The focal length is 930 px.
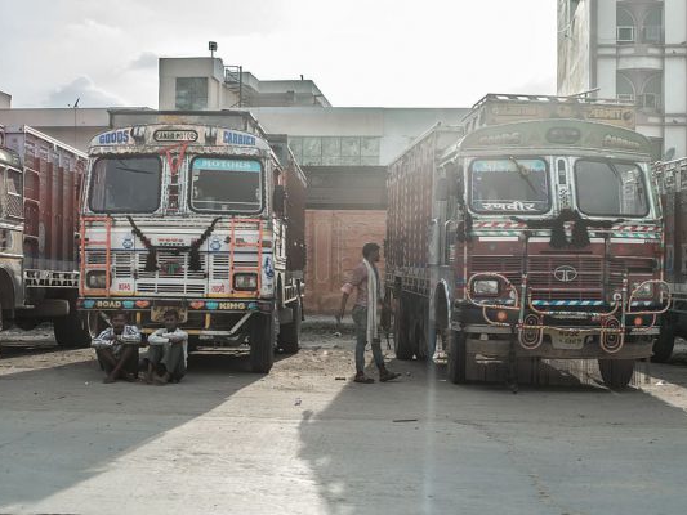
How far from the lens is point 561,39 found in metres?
44.6

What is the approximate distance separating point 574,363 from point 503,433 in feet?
18.9

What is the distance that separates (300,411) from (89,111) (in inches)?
1640

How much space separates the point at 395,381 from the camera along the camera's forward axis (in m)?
12.6

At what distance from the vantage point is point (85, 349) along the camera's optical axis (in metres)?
18.1

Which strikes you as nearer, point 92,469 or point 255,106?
point 92,469

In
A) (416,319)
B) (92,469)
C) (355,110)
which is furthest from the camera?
(355,110)

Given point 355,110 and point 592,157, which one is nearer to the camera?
point 592,157

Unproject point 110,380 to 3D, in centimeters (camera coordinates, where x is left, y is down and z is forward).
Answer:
(296, 156, 1185)

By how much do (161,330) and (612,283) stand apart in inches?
221

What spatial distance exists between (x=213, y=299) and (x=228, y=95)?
4147cm

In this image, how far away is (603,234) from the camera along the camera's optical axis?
1103 centimetres

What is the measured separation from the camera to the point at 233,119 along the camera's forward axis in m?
13.1

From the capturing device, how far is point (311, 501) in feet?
18.7

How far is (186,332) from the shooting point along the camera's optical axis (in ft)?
39.8

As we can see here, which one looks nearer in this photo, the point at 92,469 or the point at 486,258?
the point at 92,469

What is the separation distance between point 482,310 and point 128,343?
447 cm

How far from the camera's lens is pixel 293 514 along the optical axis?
17.6 feet

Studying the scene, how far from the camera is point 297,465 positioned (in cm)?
676

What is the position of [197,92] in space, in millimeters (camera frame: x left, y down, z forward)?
(7657, -8710, 49097)

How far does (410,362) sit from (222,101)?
37.5 metres

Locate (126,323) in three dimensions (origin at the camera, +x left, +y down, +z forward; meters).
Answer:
(2.84, 0.87, 12.26)

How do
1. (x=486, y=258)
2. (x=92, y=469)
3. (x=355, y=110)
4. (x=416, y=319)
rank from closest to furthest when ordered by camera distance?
(x=92, y=469)
(x=486, y=258)
(x=416, y=319)
(x=355, y=110)
